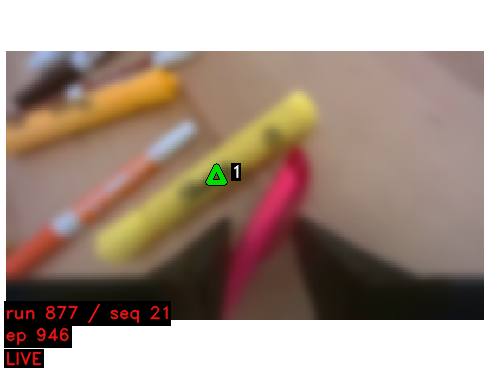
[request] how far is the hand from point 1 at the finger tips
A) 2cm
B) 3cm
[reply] B
